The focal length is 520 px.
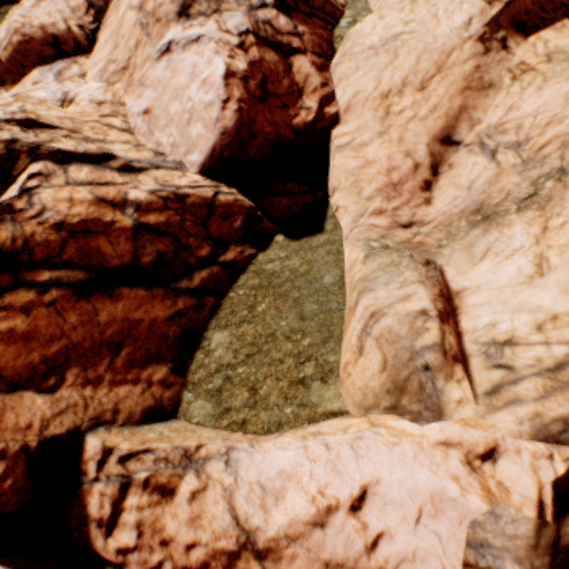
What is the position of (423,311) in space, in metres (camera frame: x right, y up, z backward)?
(4.15, -0.74, -15.18)

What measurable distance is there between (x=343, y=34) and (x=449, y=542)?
72.4ft

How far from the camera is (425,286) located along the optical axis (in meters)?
16.0

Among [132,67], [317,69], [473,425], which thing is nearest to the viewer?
[473,425]

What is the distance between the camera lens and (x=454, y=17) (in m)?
21.7

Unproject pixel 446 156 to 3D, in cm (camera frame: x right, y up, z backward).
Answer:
(646, 511, -1987)

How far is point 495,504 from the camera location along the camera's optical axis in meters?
12.5

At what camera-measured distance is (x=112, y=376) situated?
17.2 m

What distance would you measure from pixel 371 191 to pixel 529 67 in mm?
8479

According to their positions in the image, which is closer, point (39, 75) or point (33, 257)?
point (33, 257)

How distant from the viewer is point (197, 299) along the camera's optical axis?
19.0 m

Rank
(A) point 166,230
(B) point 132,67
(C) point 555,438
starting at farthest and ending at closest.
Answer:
(B) point 132,67 → (A) point 166,230 → (C) point 555,438

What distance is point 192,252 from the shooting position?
19219 millimetres

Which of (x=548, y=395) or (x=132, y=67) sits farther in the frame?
(x=132, y=67)

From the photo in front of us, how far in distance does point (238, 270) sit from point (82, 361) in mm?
6152

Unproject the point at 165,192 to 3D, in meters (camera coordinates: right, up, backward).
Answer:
(-4.31, 3.45, -19.24)

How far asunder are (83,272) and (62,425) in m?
4.70

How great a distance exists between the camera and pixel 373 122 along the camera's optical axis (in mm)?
20797

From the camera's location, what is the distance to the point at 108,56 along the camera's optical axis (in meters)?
26.3

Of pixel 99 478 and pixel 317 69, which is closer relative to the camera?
pixel 99 478

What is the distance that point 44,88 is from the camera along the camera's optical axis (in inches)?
1027

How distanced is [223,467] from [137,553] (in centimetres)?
324

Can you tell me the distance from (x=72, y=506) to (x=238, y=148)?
13.3m
